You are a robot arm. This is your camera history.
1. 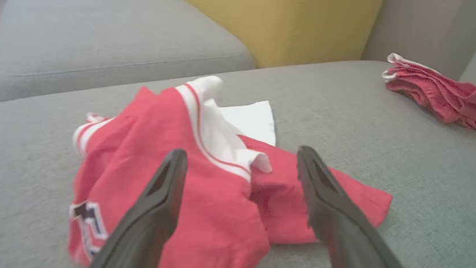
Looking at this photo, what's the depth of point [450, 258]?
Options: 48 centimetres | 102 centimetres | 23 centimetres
23 centimetres
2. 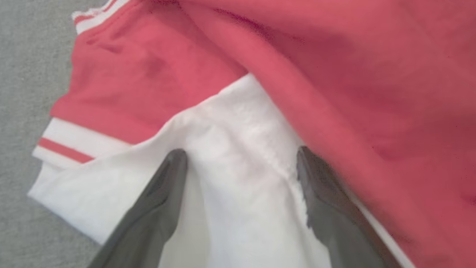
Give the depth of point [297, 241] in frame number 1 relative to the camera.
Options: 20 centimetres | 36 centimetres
20 centimetres
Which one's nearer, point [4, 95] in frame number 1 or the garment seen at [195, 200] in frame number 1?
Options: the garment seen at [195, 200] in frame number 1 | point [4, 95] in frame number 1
the garment seen at [195, 200] in frame number 1
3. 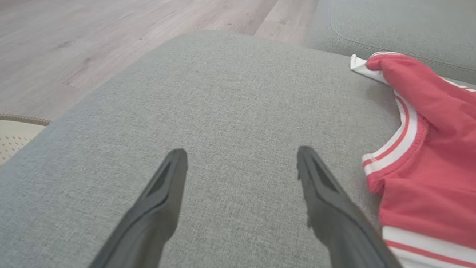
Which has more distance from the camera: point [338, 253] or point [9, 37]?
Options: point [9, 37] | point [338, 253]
point [9, 37]
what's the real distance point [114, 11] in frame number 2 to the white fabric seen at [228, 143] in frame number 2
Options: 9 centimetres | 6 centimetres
9 centimetres
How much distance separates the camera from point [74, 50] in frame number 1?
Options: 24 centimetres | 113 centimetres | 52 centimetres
52 centimetres
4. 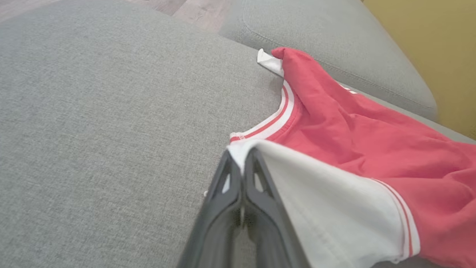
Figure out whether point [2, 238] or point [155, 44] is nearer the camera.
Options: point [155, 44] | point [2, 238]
point [2, 238]
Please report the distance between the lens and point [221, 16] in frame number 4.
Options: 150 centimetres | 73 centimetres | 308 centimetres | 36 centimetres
150 centimetres
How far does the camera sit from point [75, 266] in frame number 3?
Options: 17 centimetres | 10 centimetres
17 centimetres
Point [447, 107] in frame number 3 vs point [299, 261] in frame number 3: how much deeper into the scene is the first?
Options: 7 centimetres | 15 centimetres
7 centimetres
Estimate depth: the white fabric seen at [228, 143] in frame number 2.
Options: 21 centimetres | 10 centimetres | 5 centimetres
10 centimetres
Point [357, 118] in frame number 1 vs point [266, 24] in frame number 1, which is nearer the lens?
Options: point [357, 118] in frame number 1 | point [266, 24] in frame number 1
point [357, 118] in frame number 1
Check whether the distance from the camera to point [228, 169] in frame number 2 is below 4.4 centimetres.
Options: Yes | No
No
